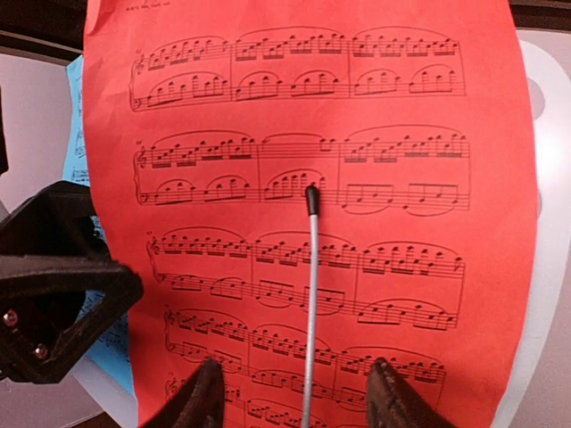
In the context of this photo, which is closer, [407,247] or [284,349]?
[407,247]

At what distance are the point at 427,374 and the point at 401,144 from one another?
0.312 feet

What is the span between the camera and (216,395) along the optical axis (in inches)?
3.25

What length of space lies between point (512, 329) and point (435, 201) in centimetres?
6.0

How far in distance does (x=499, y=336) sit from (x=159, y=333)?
174mm

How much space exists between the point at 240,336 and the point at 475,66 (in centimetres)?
16.5

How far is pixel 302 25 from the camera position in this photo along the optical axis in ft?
0.392

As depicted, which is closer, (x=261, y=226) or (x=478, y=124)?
(x=478, y=124)

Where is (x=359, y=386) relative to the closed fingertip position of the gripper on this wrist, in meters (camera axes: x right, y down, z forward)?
(0.029, 0.022, 0.024)

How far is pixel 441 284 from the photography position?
0.342ft

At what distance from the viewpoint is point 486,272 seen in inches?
3.77

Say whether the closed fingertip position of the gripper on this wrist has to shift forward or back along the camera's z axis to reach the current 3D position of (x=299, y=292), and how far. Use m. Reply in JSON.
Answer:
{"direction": "forward", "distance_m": 0.039}

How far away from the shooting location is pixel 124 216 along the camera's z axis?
14.5 cm

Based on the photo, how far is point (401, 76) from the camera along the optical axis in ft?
0.370

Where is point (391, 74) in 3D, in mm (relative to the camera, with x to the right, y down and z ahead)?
(43, -58, 114)

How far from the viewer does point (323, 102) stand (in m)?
0.125

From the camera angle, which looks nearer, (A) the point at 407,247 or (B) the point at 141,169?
(A) the point at 407,247

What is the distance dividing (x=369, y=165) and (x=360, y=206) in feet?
0.056

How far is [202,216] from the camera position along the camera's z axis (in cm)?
14.3

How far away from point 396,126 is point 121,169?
13.4cm

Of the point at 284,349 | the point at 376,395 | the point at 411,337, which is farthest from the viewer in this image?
the point at 284,349

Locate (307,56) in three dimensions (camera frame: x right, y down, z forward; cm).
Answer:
(0.8, -6.9, 12.1)

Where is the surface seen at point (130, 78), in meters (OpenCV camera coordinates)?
(-0.083, -0.070, 0.132)

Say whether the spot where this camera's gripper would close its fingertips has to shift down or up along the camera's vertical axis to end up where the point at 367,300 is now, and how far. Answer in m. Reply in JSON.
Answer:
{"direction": "up", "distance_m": 0.018}

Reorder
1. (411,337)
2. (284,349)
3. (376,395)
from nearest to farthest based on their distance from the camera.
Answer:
(376,395), (411,337), (284,349)

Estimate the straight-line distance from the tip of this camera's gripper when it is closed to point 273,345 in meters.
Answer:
0.045

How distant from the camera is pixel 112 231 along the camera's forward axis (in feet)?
0.483
